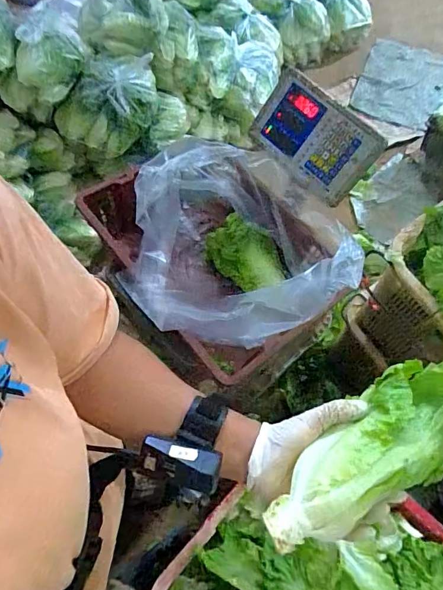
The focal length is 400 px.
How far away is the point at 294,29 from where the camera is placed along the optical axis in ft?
6.797

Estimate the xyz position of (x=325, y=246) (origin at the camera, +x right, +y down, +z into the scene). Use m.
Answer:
(0.198, -0.092, 0.759)

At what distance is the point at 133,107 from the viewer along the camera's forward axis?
138.4 cm

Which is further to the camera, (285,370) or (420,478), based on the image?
(285,370)

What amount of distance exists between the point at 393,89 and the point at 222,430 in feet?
7.555

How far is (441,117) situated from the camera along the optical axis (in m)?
1.660

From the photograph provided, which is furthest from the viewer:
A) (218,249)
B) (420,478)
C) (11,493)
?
(218,249)

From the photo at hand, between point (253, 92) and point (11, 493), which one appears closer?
point (11, 493)

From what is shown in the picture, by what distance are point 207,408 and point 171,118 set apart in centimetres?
129.5

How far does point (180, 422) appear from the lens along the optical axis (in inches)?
15.09

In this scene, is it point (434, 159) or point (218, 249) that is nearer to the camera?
point (218, 249)

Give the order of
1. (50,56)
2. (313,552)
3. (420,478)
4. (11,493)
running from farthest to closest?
(50,56), (313,552), (420,478), (11,493)

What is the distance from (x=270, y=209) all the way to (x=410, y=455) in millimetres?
535

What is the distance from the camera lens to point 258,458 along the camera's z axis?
36.6cm

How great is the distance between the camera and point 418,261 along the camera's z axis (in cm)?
86.5

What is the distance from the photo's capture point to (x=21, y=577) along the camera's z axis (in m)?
0.241

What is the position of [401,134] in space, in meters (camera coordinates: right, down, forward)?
(0.885, -0.789, 1.938)

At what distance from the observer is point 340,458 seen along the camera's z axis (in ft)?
1.111

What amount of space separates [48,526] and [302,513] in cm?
18.5

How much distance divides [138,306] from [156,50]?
121.7cm

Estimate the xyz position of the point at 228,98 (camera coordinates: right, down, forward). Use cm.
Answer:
(3.1, -81.6, 165.8)

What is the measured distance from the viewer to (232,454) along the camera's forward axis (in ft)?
1.217

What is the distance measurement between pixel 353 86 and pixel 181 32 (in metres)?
1.108
